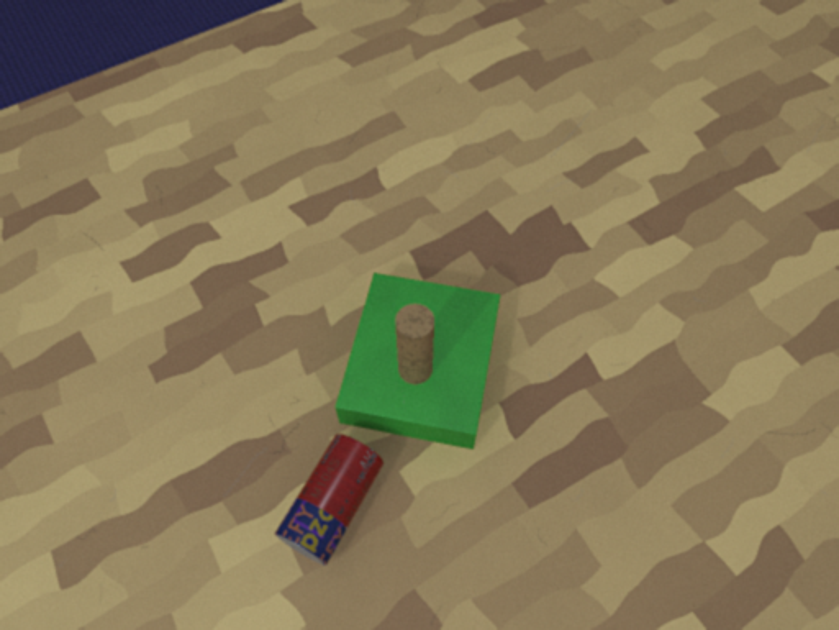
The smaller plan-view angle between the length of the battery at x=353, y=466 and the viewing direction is 28 deg.
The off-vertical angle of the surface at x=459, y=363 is 90 deg.
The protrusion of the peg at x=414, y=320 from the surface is 5 cm.
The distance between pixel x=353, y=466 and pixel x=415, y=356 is 5 cm.
